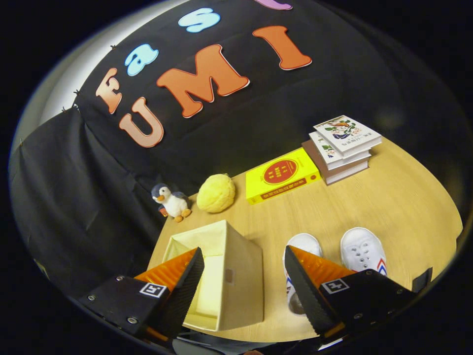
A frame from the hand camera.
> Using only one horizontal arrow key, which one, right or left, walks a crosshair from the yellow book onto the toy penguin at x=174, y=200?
left
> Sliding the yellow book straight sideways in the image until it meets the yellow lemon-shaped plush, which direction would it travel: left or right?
left
